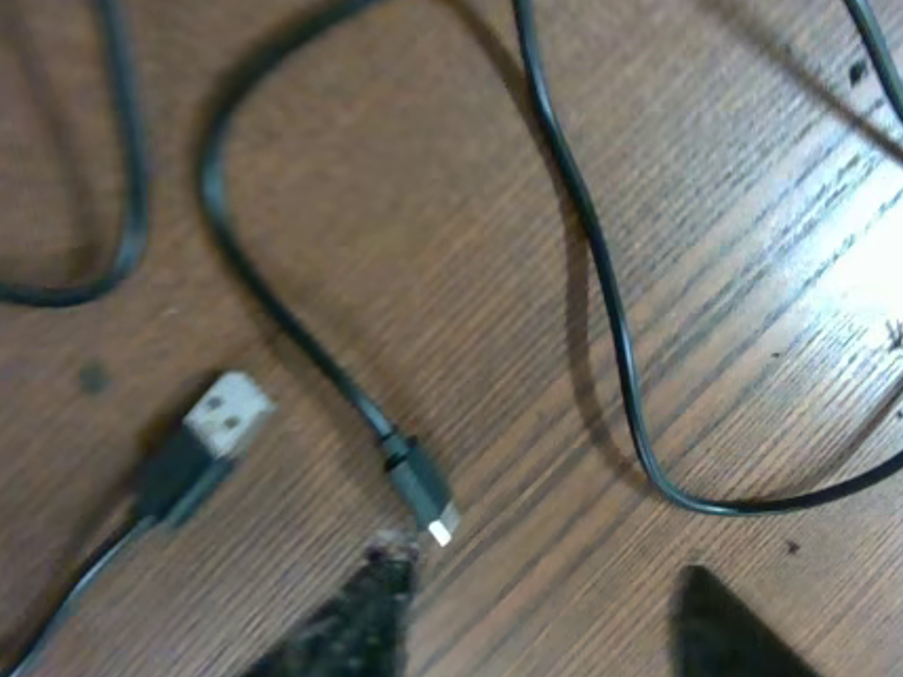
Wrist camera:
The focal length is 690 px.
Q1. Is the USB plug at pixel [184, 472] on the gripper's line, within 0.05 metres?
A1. No

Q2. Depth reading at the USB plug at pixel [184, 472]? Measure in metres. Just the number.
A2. 0.134

